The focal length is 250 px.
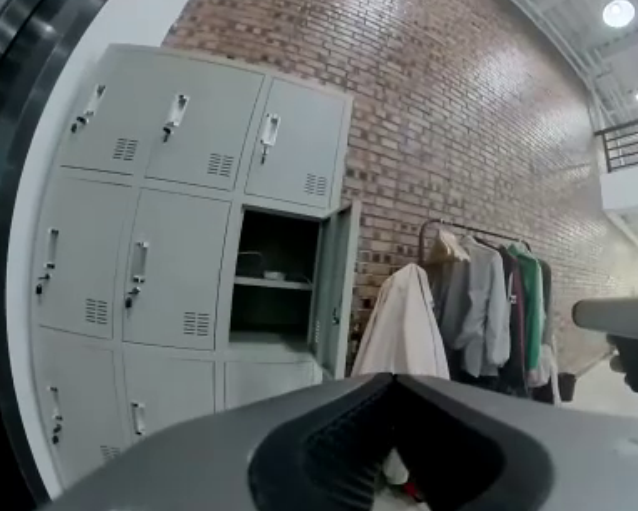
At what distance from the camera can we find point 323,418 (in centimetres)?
7.0

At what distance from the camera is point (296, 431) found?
6.3 centimetres

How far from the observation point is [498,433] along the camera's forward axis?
0.156 ft

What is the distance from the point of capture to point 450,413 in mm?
64

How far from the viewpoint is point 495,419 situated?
0.174 ft

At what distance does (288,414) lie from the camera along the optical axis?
2.79 inches
